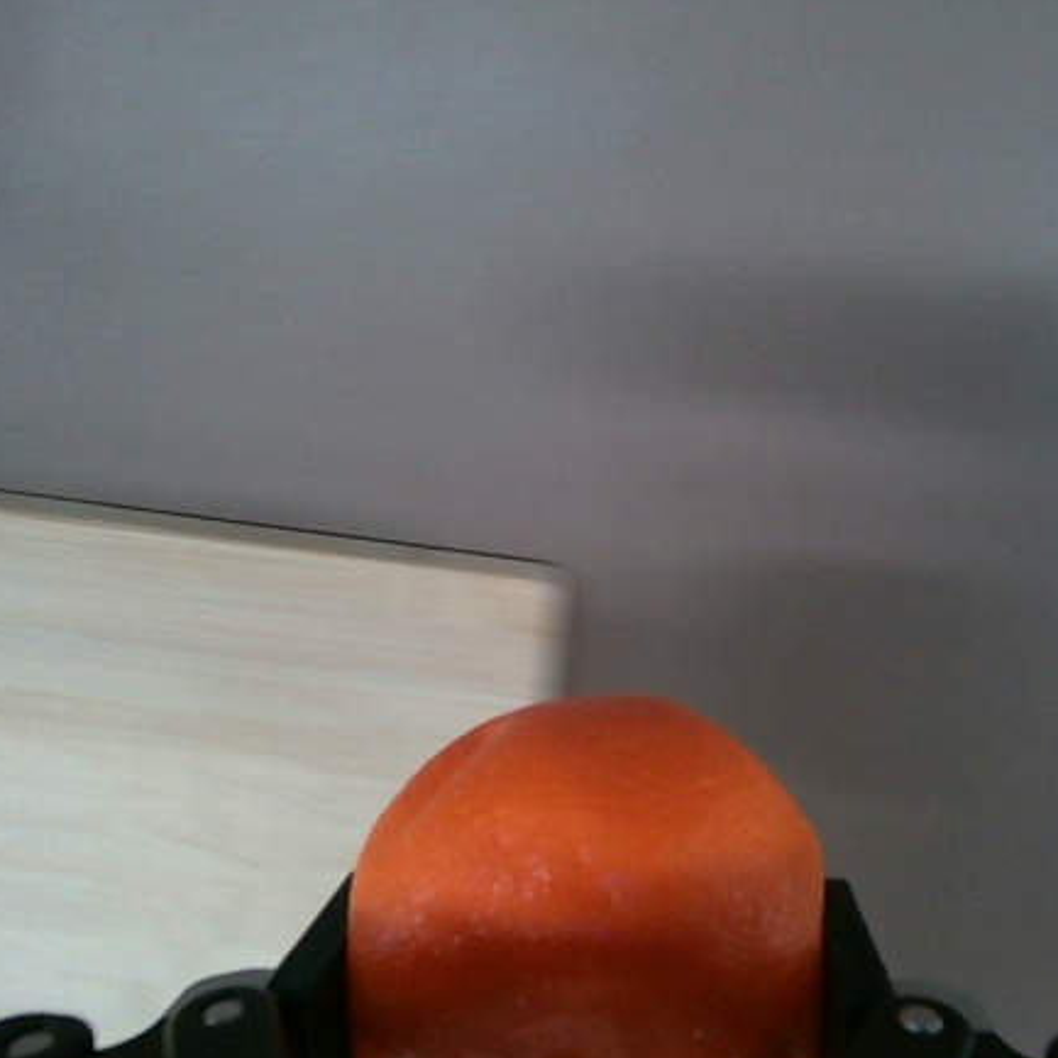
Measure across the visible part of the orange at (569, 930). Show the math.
True size ≈ 6.4 cm
Edges: (348, 930), (819, 930)
Size in the image = 819 - 348 = 471 px
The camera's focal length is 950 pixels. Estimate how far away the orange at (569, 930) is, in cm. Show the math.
Distance from the camera = focal length · true size / size in the image = 950 · 6.4 / 471 = 12.9 cm
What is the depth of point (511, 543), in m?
0.271
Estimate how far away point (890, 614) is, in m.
0.279
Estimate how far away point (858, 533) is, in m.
0.270
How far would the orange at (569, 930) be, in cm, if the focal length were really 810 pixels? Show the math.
Distance from the camera = focal length · true size / size in the image = 810 · 6.4 / 471 = 11.0 cm
